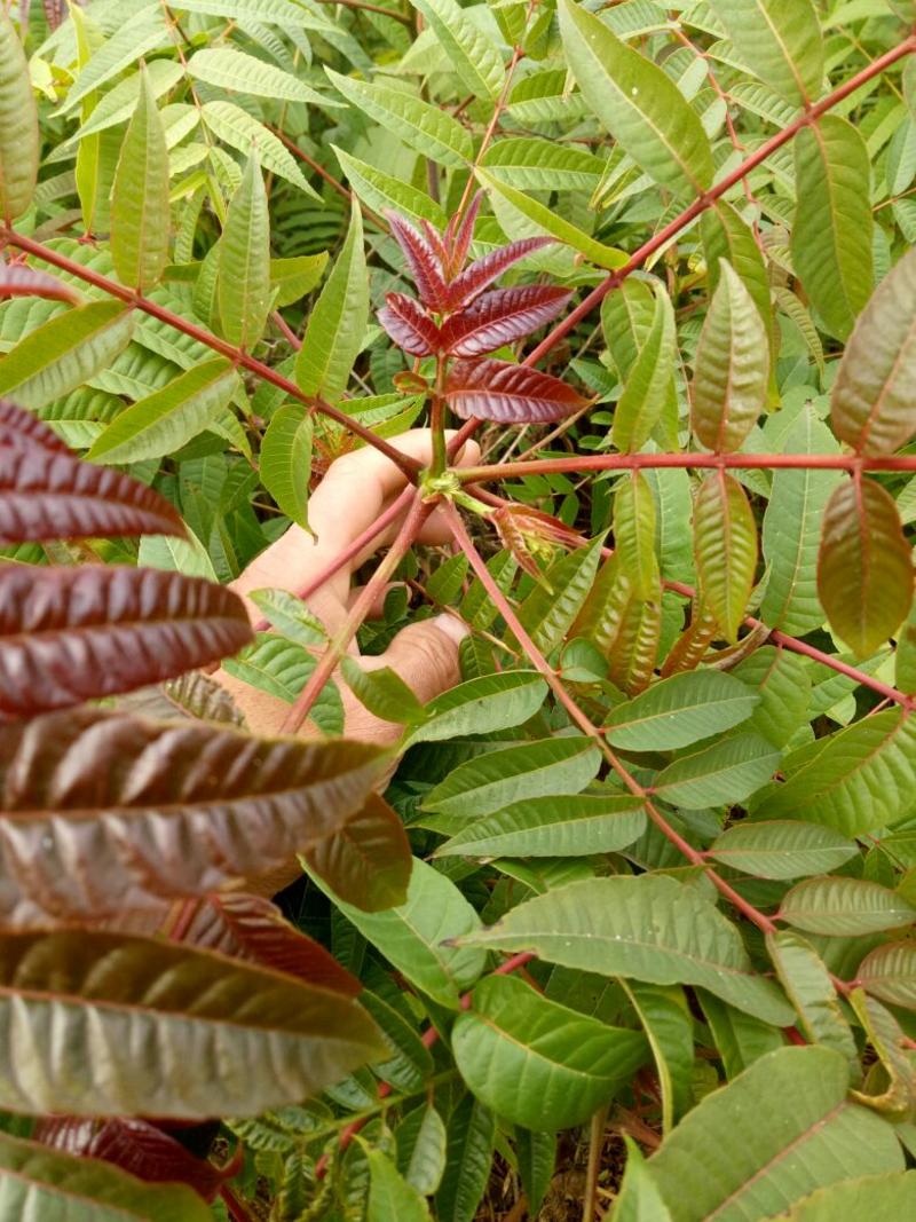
Q: How much deeper does the plant branch seen at (590,727) sit in the image than the dark red leaf blade seen at (134,1150)? Reply in plain English.
A: Along the optical axis, the plant branch seen at (590,727) is offset behind the dark red leaf blade seen at (134,1150) by 18.3 centimetres.
Q: What's the distance to the spot at (544,170) from the camera position? Reply in plain English.
A: The depth of the spot at (544,170) is 67.7 centimetres.
Q: Which is nearest the camera out of the spot at (245,838) and the shaded leaf seen at (541,1055)? Reply in plain English.
A: For the spot at (245,838) versus the shaded leaf seen at (541,1055), closer to the camera is the spot at (245,838).
Q: need distance the spot at (245,838) to the shaded leaf seen at (541,1055)
Reply in plain English.
A: The distance separating the spot at (245,838) and the shaded leaf seen at (541,1055) is roughly 18.4 centimetres.
Q: Give me the depth of the small green leaflet seen at (639,937). Reply in plain English.
A: The small green leaflet seen at (639,937) appears at a camera distance of 45.1 centimetres.
Q: Tell me the depth offset from the spot at (360,759) to the spot at (838,761). Reply in plain English.
A: With the spot at (360,759) set to zero depth, the spot at (838,761) sits at 20.1 centimetres.
Q: What's the 3D distance the dark red leaf blade seen at (134,1150) to the plant branch seen at (590,727)? Reply in plain English.
A: The straight-line distance between the dark red leaf blade seen at (134,1150) and the plant branch seen at (590,727) is 25.8 centimetres.
Q: Please compute the straight-line distance between the small green leaflet seen at (639,937) and the spot at (544,170). Reply in plain English.
A: A straight line from the small green leaflet seen at (639,937) to the spot at (544,170) would be 42.1 centimetres long.
